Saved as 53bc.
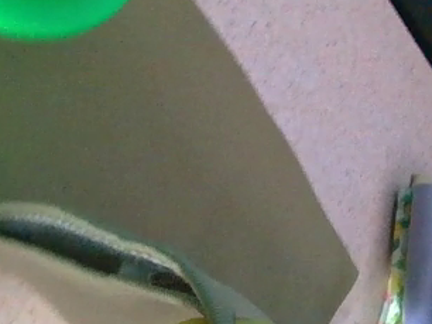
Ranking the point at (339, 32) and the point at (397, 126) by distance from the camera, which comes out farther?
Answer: the point at (397, 126)
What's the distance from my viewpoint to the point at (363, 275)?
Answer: approx. 58.2 cm
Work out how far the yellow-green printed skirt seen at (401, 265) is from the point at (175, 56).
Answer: approx. 35.3 cm
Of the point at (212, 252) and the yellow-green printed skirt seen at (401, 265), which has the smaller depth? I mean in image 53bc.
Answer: the point at (212, 252)
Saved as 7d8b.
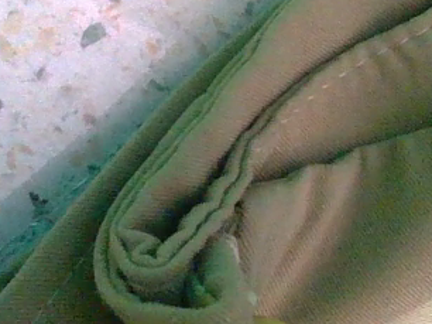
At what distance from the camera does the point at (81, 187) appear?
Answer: approx. 8.5 cm
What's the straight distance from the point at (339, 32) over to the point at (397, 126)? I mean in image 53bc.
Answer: approx. 15.1 cm
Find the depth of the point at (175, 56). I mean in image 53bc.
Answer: approx. 39.8 cm
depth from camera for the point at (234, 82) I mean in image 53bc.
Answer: approx. 44.3 cm
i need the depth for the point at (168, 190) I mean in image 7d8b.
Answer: approx. 7.9 cm
